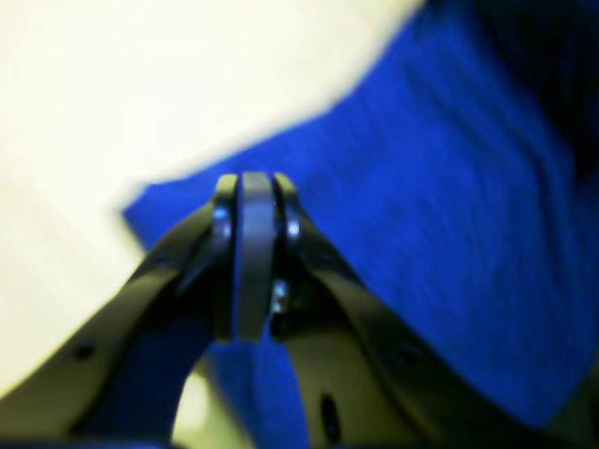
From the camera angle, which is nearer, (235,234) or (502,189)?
(235,234)

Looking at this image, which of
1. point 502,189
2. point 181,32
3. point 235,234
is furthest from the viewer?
point 502,189

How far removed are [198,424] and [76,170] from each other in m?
0.116

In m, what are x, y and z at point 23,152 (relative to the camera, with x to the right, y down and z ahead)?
(-0.111, -0.029, 0.143)

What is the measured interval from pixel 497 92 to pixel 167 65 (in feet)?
0.690

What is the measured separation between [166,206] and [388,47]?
16.3 centimetres

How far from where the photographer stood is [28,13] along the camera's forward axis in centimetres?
15.2

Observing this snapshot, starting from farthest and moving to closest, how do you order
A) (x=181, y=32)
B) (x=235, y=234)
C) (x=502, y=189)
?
(x=502, y=189)
(x=181, y=32)
(x=235, y=234)

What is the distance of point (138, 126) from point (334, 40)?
0.397ft

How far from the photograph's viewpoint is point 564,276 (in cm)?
26.1

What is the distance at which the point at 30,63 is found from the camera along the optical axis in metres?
0.150

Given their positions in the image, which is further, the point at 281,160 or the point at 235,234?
the point at 281,160

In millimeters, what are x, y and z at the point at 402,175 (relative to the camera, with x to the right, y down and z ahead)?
(56, -27, 222)

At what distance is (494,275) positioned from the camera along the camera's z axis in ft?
0.779

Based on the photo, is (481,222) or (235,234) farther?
(481,222)

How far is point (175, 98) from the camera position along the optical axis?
0.174 m

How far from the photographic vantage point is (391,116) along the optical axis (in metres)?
0.227

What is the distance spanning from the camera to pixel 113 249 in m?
0.151

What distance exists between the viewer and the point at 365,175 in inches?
8.32

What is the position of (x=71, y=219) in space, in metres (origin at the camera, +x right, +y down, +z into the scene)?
(-0.092, -0.002, 0.146)

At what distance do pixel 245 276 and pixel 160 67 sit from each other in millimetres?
128

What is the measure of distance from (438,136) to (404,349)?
0.652ft

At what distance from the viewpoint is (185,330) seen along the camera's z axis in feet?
0.270
